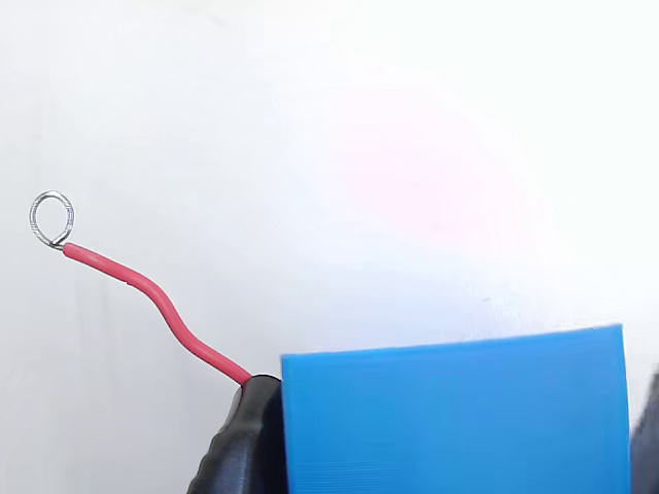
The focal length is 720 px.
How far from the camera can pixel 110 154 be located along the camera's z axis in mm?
171

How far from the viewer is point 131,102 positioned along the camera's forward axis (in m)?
0.174

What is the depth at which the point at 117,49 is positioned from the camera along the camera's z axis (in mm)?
178

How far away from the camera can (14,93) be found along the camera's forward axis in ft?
0.596
